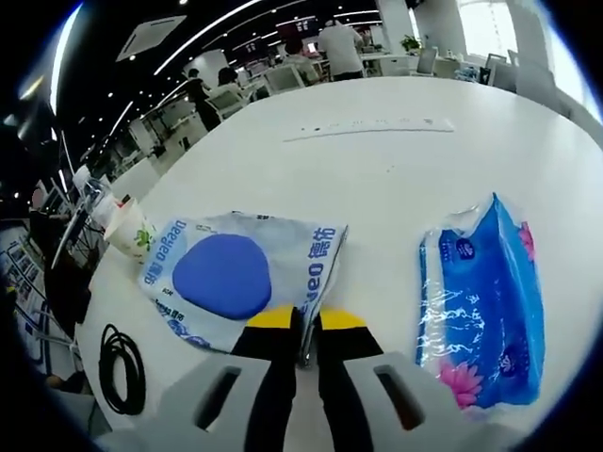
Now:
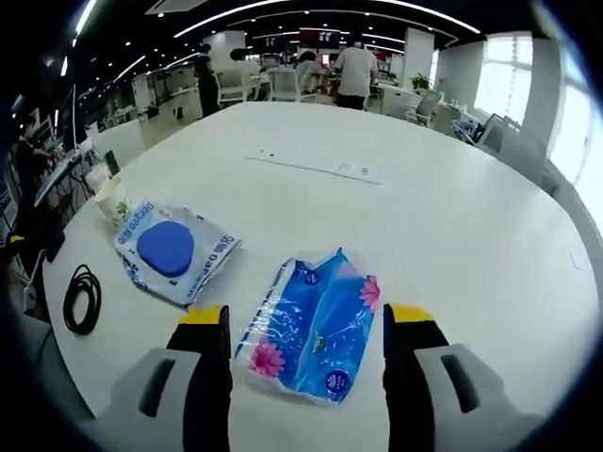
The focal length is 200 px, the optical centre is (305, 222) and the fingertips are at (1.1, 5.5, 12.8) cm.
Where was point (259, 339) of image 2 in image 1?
[439, 366]
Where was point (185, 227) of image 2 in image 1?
[242, 237]
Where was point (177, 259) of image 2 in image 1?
[247, 288]
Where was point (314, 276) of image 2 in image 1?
[467, 246]
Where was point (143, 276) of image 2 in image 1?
[196, 327]
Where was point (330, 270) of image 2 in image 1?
[497, 226]
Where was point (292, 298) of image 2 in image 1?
[459, 285]
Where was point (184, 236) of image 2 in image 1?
[245, 251]
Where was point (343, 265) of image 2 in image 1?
[504, 215]
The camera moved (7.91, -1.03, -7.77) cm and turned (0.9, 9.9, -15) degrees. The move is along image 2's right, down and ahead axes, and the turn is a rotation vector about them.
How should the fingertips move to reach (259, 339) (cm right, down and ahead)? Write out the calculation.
Match in image 1: (439, 366)
Lens distortion: too large to triangulate
Depth: about 15.5 cm
Right of the camera: about -4.2 cm
Down from the camera: about 10.6 cm
Offset = (right, down, depth) - fingertips = (-4.2, 10.6, 15.5) - (1.1, 5.5, 12.8) = (-5.3, 5.1, 2.7) cm
Would the fingertips close on that exact spot? no
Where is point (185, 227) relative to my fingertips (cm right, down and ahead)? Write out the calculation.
Match in image 1: (242, 237)
Lens distortion: too large to triangulate
Depth: about 24.0 cm
Right of the camera: about -16.6 cm
Down from the camera: about 0.6 cm
Offset = (right, down, depth) - fingertips = (-16.6, 0.6, 24.0) - (1.1, 5.5, 12.8) = (-17.7, -4.9, 11.2) cm
Would the fingertips close on that exact spot? no
